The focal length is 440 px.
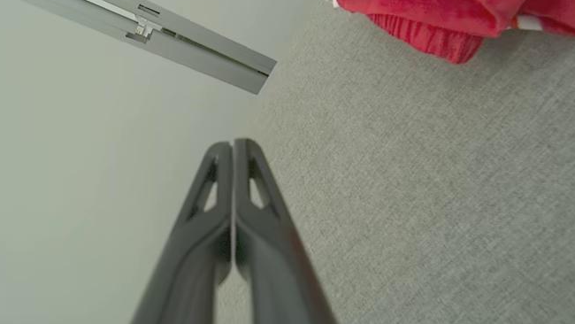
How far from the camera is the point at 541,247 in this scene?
17.4 centimetres

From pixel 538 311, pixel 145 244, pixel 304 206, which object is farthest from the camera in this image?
pixel 145 244

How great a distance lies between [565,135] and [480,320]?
0.077 metres

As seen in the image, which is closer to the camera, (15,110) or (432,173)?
(432,173)

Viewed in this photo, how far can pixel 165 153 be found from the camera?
0.858 metres

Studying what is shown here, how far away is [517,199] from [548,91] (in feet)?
0.146

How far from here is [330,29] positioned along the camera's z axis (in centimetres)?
35.7

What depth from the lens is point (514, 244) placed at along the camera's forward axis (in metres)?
0.183

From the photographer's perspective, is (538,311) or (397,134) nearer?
(538,311)

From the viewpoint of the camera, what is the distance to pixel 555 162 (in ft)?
0.582

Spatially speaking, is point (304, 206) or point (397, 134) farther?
point (304, 206)

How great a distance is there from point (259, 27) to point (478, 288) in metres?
0.620

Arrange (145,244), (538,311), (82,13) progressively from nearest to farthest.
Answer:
1. (538,311)
2. (82,13)
3. (145,244)

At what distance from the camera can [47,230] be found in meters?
0.924

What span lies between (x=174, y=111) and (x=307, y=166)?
0.543 meters

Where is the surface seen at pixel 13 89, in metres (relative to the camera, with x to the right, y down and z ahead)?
(-0.481, -0.124, 0.703)

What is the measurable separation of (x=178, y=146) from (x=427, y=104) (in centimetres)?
67.9

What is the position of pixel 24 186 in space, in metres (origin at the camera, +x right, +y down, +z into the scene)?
(-0.537, 0.054, 0.837)

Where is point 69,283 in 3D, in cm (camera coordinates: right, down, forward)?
(-53.8, 30.5, 104.8)

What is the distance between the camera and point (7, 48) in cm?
65.6

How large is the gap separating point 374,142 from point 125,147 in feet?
2.209

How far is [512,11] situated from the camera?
6.25 inches

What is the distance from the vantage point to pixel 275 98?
41.2 cm
